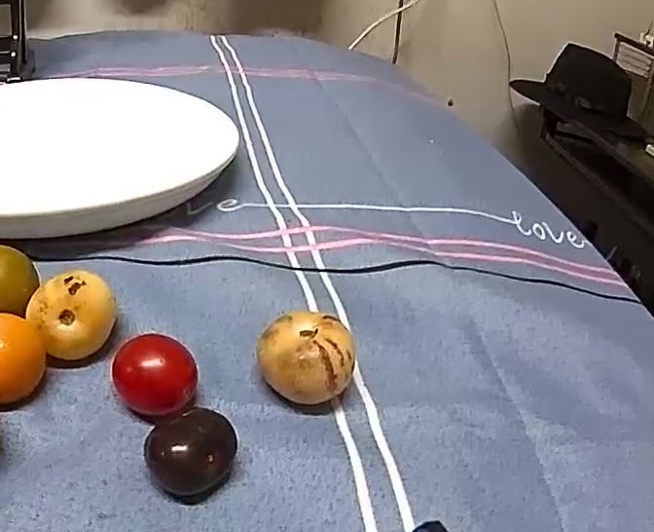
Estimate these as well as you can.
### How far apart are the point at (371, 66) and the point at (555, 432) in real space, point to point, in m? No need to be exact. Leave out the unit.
0.56

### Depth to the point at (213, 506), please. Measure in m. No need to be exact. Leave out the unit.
0.19

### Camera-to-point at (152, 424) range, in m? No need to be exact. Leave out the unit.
0.21

